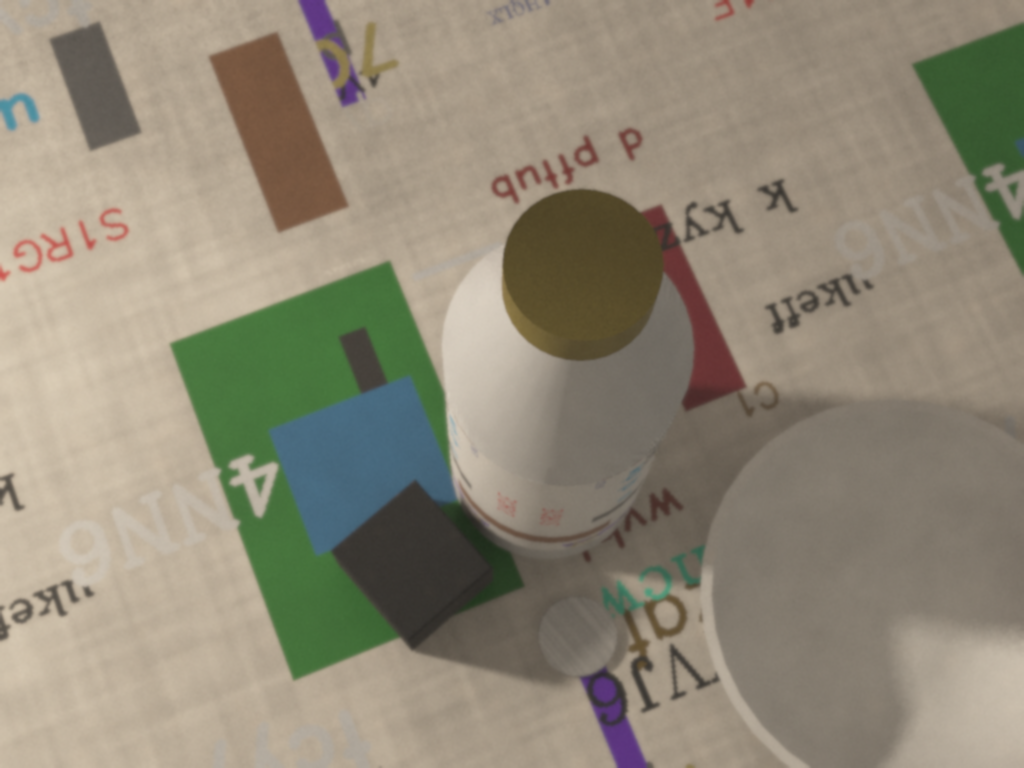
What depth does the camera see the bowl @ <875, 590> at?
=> 43.7cm.
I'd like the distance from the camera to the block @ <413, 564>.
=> 41.5cm.
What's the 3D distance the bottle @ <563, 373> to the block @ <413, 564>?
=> 12.8cm.
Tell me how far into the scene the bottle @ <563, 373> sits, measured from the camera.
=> 30.4cm.
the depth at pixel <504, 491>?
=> 36.7cm.
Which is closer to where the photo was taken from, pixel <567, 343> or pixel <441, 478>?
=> Pixel <567, 343>.
